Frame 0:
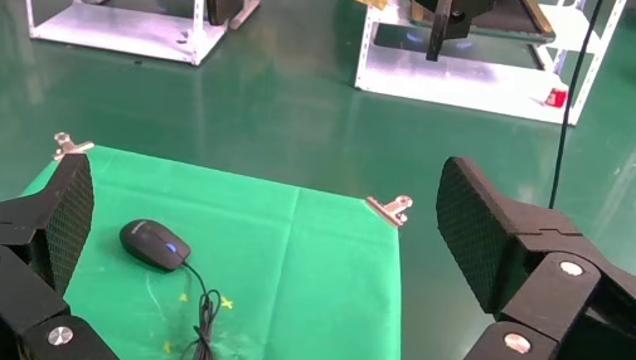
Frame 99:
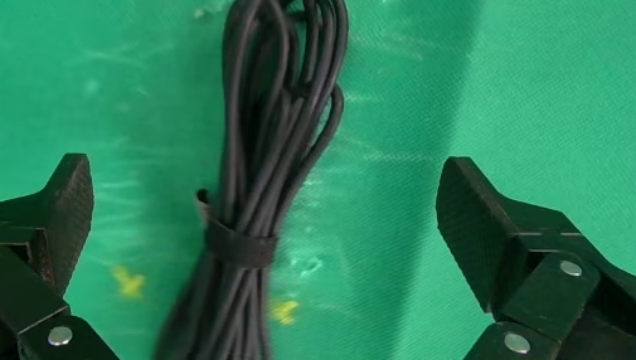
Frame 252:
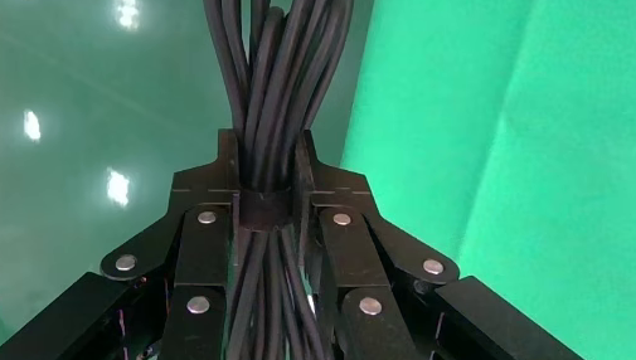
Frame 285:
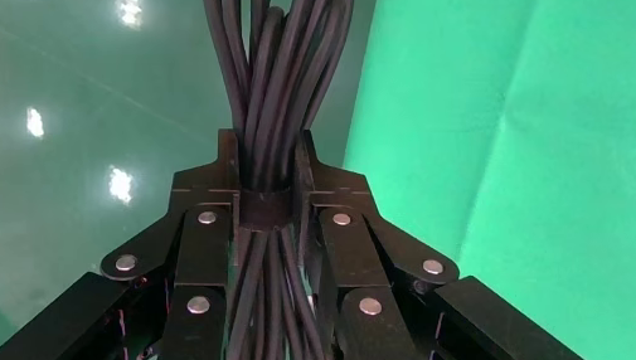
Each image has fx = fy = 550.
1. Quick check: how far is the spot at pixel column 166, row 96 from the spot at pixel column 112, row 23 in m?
about 0.119 m
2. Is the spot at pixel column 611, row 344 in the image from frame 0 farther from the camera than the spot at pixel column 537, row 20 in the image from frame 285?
no
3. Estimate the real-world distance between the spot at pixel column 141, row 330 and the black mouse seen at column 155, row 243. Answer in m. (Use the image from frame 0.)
about 0.122 m
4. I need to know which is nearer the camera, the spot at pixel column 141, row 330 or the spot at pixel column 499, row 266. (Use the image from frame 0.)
the spot at pixel column 499, row 266
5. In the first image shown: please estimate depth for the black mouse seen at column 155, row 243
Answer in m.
about 0.729 m
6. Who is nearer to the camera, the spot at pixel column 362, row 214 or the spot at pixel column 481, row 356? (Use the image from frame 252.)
the spot at pixel column 481, row 356
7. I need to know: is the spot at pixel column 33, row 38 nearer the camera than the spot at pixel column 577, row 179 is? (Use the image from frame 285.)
no
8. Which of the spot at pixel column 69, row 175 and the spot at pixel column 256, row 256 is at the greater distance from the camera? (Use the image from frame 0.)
the spot at pixel column 256, row 256
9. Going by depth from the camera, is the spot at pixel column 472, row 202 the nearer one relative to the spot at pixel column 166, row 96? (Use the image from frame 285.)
yes
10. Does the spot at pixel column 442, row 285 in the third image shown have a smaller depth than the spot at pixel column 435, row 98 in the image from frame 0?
yes
